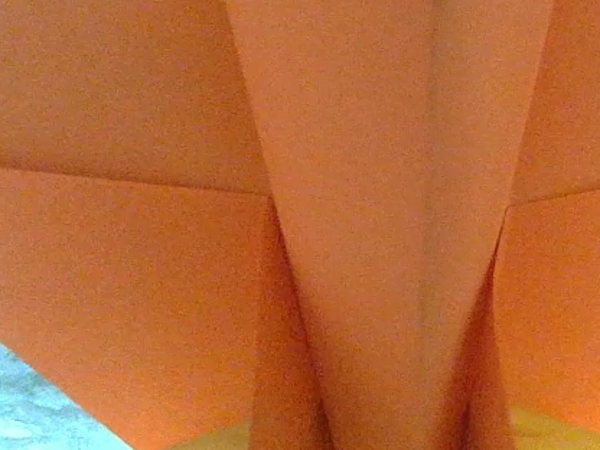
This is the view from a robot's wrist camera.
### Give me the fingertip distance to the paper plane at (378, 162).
It's 5.0 cm.

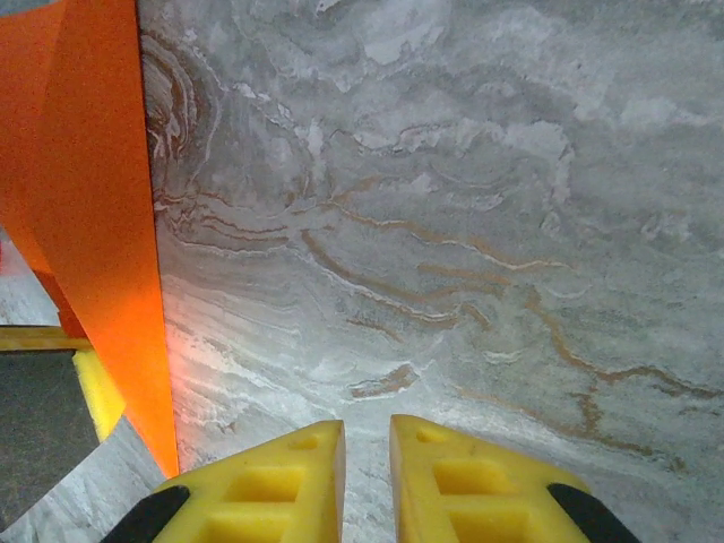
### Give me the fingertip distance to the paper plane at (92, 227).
It's 12.8 cm.

